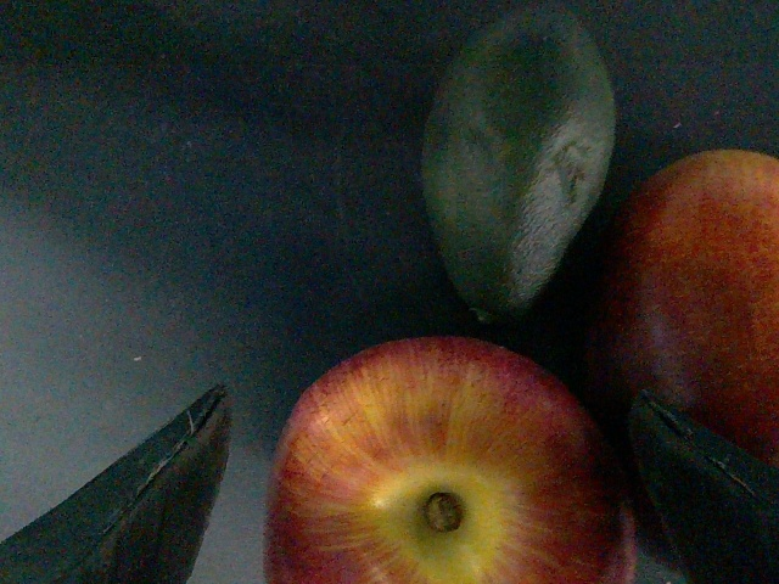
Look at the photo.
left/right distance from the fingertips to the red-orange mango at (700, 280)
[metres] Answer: I'd say 0.067 metres to the right.
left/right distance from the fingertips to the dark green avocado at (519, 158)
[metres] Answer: I'd say 0.025 metres to the right.
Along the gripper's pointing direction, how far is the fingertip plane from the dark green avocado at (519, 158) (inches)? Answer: It's 1.9 inches.
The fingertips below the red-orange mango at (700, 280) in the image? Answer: Yes.
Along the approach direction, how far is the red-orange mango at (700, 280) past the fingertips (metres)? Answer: Something like 0.027 metres.
